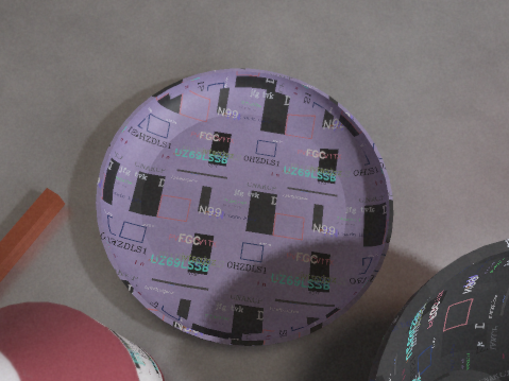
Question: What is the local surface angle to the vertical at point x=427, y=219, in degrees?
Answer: 90

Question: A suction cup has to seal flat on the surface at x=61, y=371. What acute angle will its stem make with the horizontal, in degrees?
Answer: 23

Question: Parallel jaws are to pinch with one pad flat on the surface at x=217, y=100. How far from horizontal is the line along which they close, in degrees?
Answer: 61

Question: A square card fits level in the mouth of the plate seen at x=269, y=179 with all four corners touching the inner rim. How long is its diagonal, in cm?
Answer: 15.8

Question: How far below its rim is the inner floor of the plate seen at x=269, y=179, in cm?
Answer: 1.9

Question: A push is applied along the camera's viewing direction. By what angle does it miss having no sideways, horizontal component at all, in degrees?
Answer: 23

